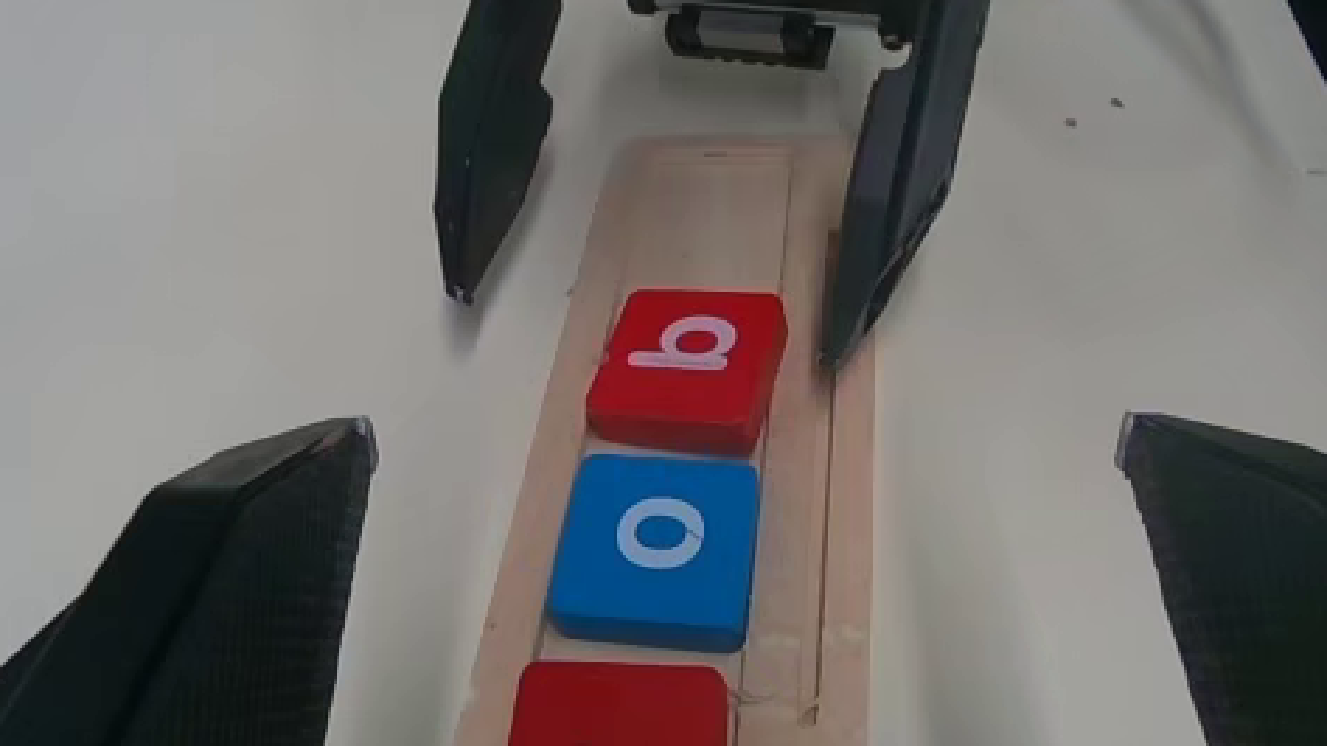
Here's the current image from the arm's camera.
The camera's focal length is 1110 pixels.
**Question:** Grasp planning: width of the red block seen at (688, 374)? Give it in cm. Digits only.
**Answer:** 3.1

